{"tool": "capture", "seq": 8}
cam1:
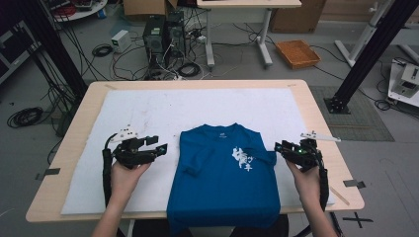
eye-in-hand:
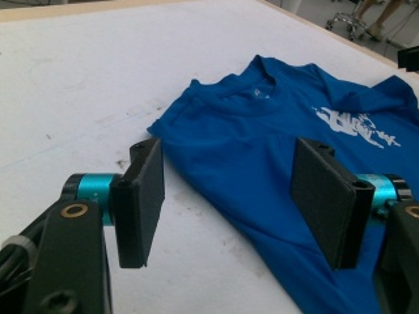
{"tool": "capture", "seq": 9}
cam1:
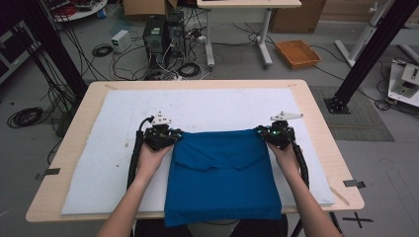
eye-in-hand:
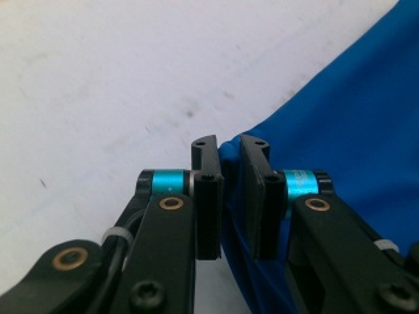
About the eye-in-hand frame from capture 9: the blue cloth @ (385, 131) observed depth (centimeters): 18.3
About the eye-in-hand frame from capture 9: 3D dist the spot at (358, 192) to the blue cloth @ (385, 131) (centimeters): 5.3
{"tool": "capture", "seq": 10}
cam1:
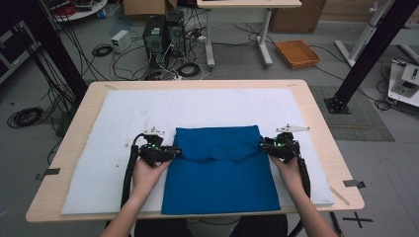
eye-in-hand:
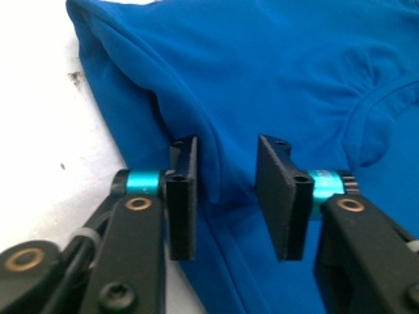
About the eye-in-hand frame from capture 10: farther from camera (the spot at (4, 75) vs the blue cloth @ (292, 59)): blue cloth @ (292, 59)
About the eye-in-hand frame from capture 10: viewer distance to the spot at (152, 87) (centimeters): 10.2
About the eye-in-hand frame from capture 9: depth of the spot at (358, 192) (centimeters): 15.8
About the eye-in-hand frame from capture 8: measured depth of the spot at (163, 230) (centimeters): 17.7
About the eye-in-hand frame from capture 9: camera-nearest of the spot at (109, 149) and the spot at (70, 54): spot at (109, 149)
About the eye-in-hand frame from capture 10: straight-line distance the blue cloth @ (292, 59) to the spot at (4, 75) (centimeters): 15.1
